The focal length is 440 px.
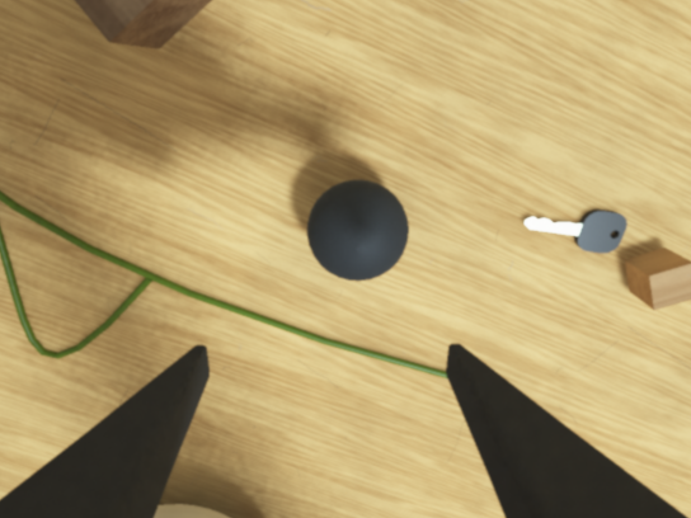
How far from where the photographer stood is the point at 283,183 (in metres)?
0.20

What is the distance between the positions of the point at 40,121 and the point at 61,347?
0.12 meters

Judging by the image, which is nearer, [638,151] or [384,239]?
[384,239]

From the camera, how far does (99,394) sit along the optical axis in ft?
0.81

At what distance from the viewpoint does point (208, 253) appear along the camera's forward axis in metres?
0.21

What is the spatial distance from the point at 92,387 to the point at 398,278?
18.3 cm

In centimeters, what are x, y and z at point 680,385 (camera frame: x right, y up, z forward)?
(17.9, -6.8, 24.5)

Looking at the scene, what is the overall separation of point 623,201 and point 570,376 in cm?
9.7

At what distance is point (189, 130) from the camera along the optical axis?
18.9 centimetres

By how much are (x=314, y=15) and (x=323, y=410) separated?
0.20 metres

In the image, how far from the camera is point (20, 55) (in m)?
0.18

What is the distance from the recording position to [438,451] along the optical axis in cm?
26.3

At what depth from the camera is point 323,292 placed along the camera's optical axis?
8.71 inches

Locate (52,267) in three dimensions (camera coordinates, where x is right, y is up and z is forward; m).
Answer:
(-0.148, -0.004, 0.214)

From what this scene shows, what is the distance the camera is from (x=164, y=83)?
0.594ft
